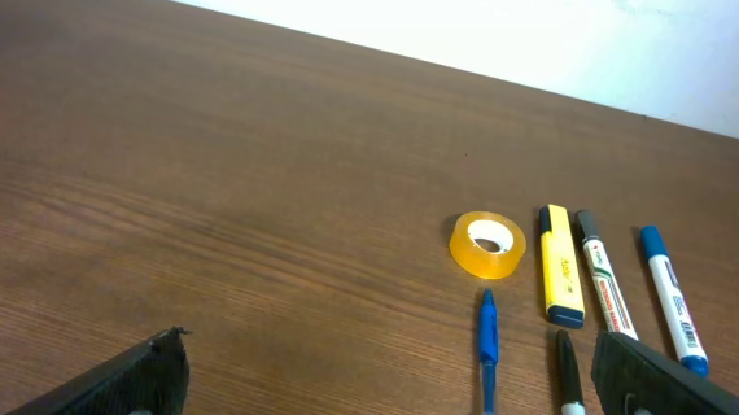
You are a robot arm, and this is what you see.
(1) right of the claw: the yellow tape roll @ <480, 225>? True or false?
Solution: True
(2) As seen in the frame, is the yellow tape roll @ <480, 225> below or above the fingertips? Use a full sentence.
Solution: In the frame, the yellow tape roll @ <480, 225> is above the fingertips.
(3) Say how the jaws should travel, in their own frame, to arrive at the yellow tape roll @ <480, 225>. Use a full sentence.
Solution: The fingertips will meet the yellow tape roll @ <480, 225> after a gripper-frame move of 6.6 centimeters to the right, 8.5 centimeters down and 22.1 centimeters forward.
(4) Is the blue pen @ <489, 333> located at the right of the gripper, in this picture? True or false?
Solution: True
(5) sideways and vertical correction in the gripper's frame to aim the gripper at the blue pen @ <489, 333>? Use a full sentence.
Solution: Aligning the claw with the blue pen @ <489, 333> in the end effector's frame takes 5.9 centimeters to the right and 11.6 centimeters down.
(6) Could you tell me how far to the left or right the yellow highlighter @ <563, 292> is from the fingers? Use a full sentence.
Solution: Measured sideways from the fingers, the position of the yellow highlighter @ <563, 292> is 11.8 centimeters to the right.
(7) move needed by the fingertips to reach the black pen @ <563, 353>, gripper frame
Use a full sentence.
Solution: My fingers reach the black pen @ <563, 353> once I move 10.7 centimeters to the right, 12.9 centimeters down and 13.1 centimeters forward.
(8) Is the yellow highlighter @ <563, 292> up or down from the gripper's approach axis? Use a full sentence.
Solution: In the end effector's frame, pointing straight at the yellow highlighter @ <563, 292> requires the gripper to move down.
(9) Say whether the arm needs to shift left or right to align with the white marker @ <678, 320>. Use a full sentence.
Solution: Relative to the gripper, the white marker @ <678, 320> is on the right.
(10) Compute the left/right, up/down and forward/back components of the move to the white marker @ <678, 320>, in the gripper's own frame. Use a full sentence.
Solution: Measured from the fingertips in the end effector's frame, the white marker @ <678, 320> lies 19.8 centimeters to the right, 12.8 centimeters down and 15.9 centimeters forward.
